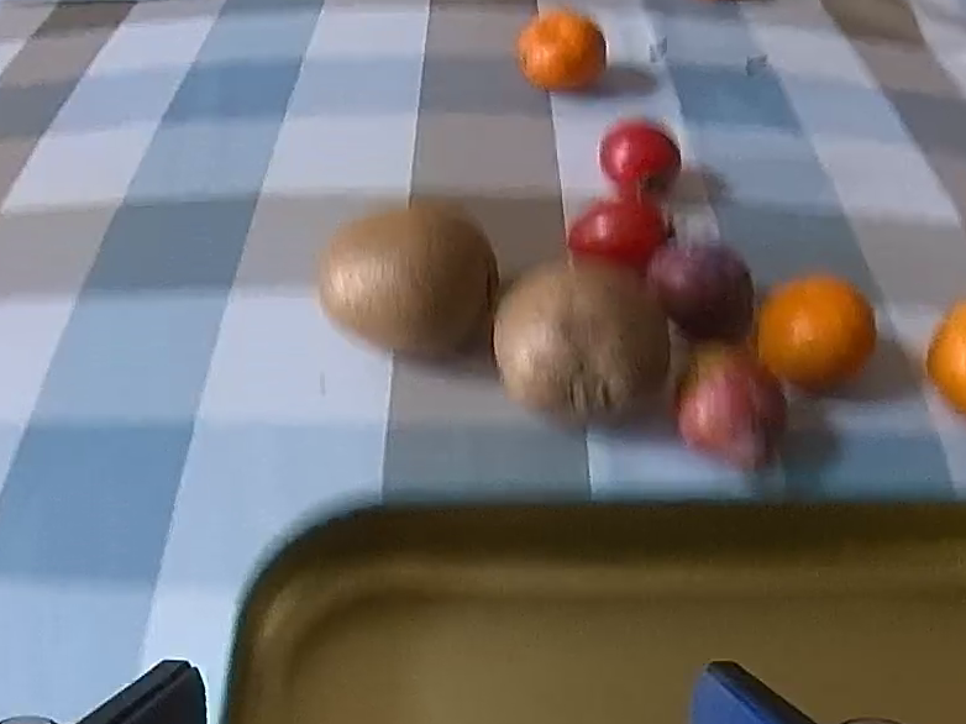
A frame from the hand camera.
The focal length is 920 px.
Side to side, the width of the fruit is about 56 mm.
In the real scene, the fruit at (577, 355) and the gold tray at (694, 559) are separated by 66 mm, point to point.
